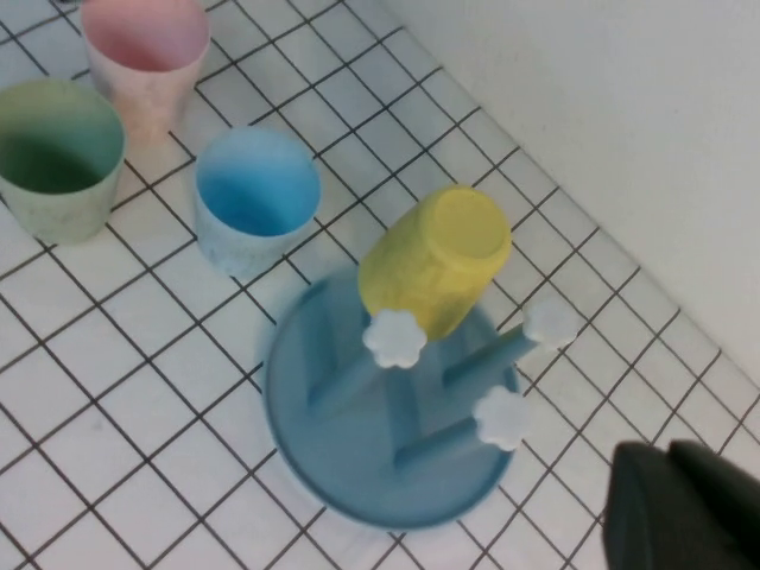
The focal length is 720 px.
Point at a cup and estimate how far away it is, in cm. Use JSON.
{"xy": [62, 133], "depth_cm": 44.9}
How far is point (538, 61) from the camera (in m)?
0.581
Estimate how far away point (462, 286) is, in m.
0.404
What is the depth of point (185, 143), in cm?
52.8
